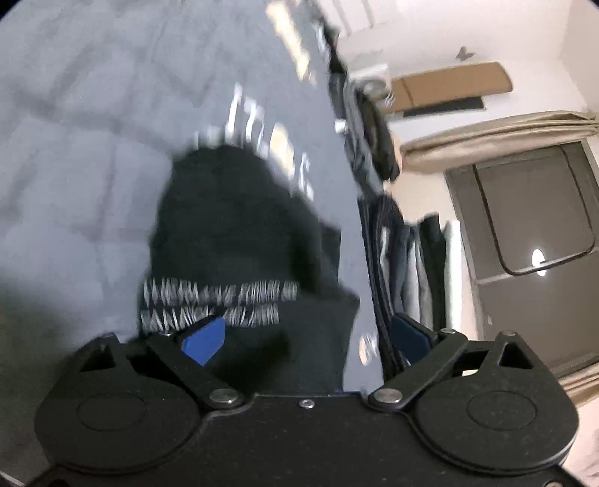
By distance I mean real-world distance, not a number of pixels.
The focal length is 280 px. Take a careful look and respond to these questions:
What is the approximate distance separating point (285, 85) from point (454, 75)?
1895 millimetres

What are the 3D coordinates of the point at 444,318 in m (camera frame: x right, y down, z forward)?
(0.309, 0.161, 0.565)

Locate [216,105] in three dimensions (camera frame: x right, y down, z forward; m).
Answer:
(-0.070, -0.108, 0.187)

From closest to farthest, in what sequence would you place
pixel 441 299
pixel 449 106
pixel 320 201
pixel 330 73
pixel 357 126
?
pixel 320 201 < pixel 441 299 < pixel 357 126 < pixel 330 73 < pixel 449 106

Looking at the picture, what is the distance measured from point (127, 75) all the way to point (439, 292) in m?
0.644

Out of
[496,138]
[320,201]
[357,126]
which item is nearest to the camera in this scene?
[320,201]

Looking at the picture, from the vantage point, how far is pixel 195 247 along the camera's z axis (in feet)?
0.389

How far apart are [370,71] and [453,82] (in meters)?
0.691

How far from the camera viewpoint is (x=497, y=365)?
6.2 cm

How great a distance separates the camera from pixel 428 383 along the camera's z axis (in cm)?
6.3

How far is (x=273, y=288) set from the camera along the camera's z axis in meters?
0.167

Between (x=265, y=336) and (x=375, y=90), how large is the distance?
6.056 ft

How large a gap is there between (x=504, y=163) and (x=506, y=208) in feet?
1.088

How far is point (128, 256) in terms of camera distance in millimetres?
104

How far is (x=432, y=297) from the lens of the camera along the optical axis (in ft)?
1.907

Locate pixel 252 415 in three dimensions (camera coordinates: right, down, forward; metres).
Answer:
(-0.012, 0.037, 0.053)

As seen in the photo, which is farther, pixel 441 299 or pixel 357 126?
pixel 357 126

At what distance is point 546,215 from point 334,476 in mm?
2140

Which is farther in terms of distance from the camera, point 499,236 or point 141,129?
point 499,236

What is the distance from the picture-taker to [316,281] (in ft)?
0.699

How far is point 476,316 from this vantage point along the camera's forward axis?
59.21 inches

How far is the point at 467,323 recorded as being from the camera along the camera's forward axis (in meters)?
1.511

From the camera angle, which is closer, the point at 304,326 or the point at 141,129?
the point at 141,129
